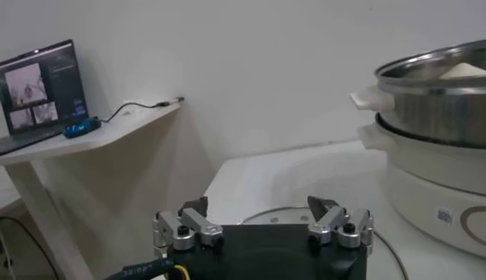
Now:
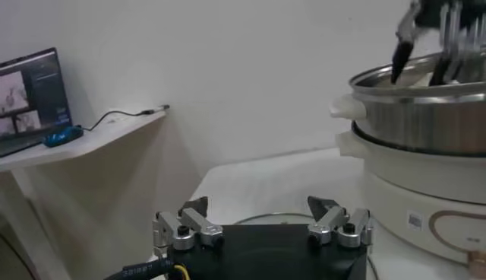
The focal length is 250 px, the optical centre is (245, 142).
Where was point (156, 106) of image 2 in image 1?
[171, 98]
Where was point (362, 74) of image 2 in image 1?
[387, 66]
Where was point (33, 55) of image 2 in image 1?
[50, 47]
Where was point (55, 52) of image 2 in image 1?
[71, 44]
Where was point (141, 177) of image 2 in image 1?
[155, 169]
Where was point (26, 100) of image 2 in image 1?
[43, 92]
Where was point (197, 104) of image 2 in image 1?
[211, 97]
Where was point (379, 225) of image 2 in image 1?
[402, 221]
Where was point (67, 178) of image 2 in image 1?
[83, 169]
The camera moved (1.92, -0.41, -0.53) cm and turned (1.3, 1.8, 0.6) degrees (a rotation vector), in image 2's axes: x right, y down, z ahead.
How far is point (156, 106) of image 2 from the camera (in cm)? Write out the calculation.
In image 1: (171, 98)
Lens distortion: small
With the camera's turn undone = (171, 98) rotated by (-1.3, -1.8, -0.6) degrees = (162, 104)
Disparity in x = 162 - 156 = 6 px, too small to triangulate
Depth ≈ 76.6 cm
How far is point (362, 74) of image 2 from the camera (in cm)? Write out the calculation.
In image 1: (387, 66)
Lens distortion: small
With the camera's turn undone = (387, 66) rotated by (-1.3, -1.8, -0.6) degrees = (375, 72)
Disparity in x = 375 - 362 = 13 px
Pixels from centre = 375 - 245 = 130 px
Depth = (focal length * move right - pixels from centre * move ahead) / disparity = (250 * 1.92 - 130 * (-0.53)) / 13 = (480 - (-68.9)) / 13 = 548.9 / 13 = 42.2 cm
